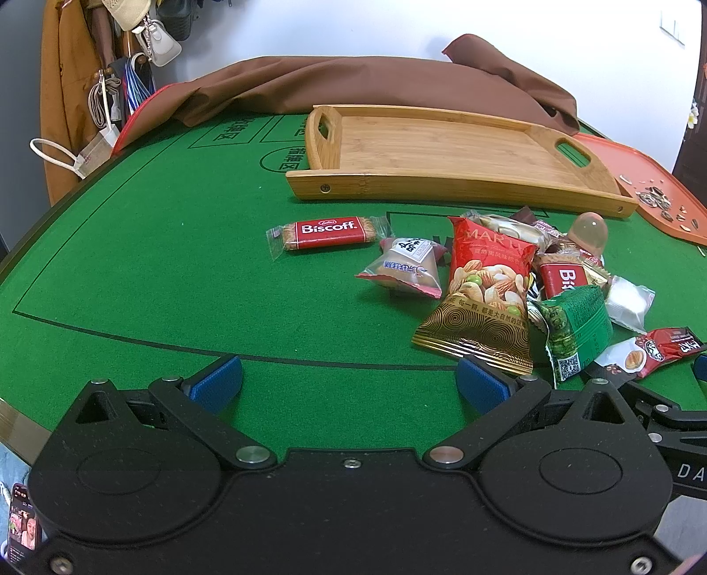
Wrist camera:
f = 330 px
- How far off is the spot at (410,32) from whoever took this picture?
[1] 125 cm
[2] 49 cm
[3] 78 cm
- 3
- Depth estimate for the spot at (264,26), please.
[1] 78 cm
[2] 141 cm
- 1
- Which object lies further away from the lens, the spot at (245,449) or the spot at (481,168)?
[1] the spot at (245,449)
[2] the spot at (481,168)
- 2
